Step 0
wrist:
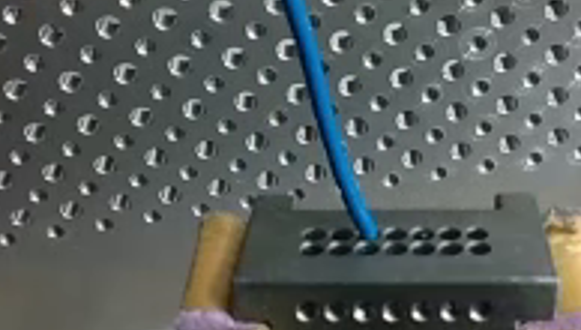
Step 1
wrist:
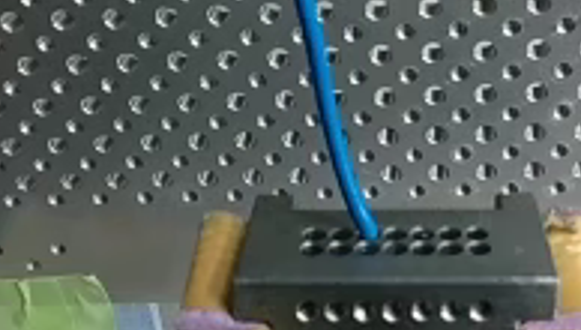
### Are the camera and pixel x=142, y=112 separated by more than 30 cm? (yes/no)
Yes

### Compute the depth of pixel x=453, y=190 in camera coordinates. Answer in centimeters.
Depth: 38.2 cm.

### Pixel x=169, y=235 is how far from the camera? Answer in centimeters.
Looks like 41.9 cm.

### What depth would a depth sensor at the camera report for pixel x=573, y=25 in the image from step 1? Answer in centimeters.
Estimated at 32.4 cm.

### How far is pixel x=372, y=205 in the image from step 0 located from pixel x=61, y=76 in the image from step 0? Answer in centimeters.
approx 13.5 cm

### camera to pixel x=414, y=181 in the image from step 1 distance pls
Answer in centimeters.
Its depth is about 38.1 cm.

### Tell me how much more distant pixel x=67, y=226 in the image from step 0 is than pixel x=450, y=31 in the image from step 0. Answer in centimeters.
5.8 cm more distance.

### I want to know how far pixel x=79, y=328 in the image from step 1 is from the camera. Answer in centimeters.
Looks like 46.3 cm.

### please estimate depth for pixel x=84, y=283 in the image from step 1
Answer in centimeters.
44.6 cm.

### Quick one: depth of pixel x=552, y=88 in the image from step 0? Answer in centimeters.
Estimated at 34.1 cm.

